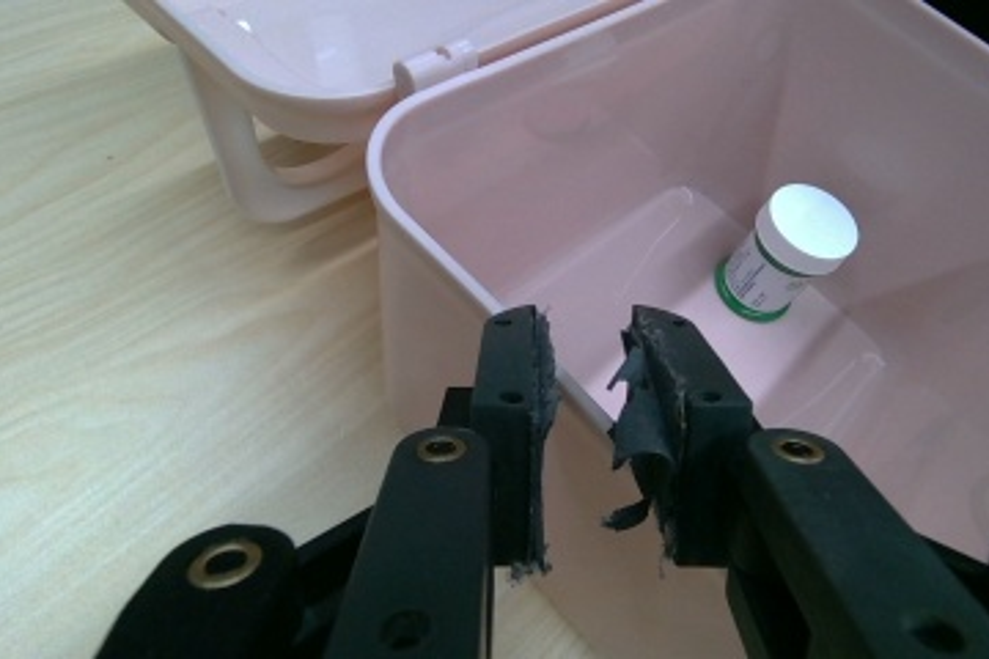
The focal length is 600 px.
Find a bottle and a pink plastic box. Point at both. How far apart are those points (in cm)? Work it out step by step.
Bottle: at (800, 243), depth ≈ 24.1 cm
Pink plastic box: at (578, 171), depth ≈ 22.4 cm
Difference in the image plane ≈ 9.5 cm
Depth difference = 24.1 - 22.4 = 1.7 cm
Distance = √(difference in the image plane² + depth difference²) = √(9.5² + 1.7²) = 9.7 cm
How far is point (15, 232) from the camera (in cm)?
23.4
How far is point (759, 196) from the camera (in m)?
0.298
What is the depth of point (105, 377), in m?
0.213
